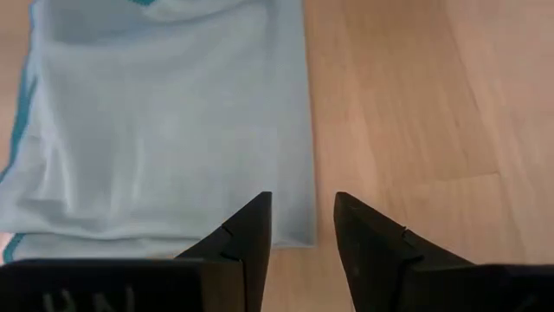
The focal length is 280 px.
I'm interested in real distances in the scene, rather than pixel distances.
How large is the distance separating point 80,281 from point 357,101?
12.9 cm

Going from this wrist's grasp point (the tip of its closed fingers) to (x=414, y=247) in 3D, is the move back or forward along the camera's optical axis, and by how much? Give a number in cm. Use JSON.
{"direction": "back", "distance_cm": 4.7}

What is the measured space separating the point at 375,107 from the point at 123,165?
0.144 m

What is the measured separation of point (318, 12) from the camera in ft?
0.511

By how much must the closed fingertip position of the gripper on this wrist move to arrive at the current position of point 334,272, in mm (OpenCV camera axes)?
(14, 31, 14)

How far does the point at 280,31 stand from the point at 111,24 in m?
0.114

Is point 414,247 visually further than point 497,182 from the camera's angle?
No

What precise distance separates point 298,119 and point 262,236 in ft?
0.261

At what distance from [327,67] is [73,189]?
0.162 metres

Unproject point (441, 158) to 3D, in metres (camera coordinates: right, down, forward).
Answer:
(0.071, 0.000, 0.122)

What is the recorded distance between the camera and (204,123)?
0.158 meters

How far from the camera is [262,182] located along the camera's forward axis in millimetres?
142

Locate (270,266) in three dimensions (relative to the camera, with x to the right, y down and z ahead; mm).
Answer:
(-4, 51, 132)

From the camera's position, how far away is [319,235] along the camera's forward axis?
12.9 cm

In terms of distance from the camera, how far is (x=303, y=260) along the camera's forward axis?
0.129 m

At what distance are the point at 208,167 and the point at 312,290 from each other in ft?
0.264

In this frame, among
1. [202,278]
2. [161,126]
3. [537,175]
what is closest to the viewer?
[202,278]

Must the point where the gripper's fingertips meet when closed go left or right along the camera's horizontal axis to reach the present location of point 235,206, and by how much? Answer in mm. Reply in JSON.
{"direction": "left", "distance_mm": 32}

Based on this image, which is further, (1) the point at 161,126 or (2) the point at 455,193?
(1) the point at 161,126

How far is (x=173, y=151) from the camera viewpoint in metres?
0.159

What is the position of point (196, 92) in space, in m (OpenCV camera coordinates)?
(-0.048, -0.039, 0.163)

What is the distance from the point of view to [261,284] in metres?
0.082

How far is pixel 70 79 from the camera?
0.177 meters

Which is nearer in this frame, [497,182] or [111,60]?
[497,182]

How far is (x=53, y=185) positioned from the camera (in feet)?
0.553

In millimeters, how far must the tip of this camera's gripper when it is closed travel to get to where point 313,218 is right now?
24

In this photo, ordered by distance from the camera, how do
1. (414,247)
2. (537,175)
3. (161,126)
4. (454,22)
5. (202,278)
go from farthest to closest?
1. (161,126)
2. (454,22)
3. (537,175)
4. (414,247)
5. (202,278)
